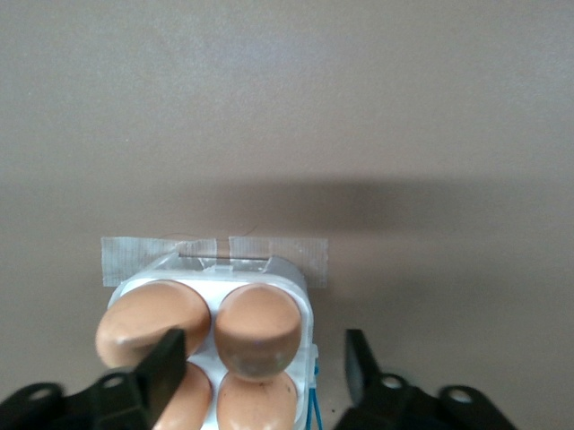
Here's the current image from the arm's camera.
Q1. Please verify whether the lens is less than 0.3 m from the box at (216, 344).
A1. Yes

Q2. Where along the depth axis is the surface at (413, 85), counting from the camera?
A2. Somewhere near 0.181 m.

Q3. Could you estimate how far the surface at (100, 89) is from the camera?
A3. 0.183 m or so.

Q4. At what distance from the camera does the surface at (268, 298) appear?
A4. About 0.166 m.

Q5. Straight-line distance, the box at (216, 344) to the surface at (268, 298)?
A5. Best guess: 0.033 m.

